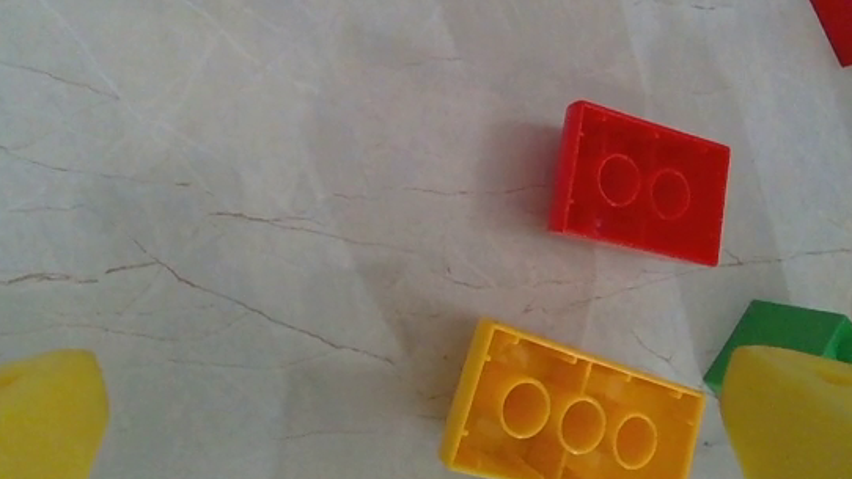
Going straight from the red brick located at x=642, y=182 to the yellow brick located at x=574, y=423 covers 2.3 in.
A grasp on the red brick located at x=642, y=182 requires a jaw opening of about 1.2 in.
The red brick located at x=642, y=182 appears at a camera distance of 6.0 in.
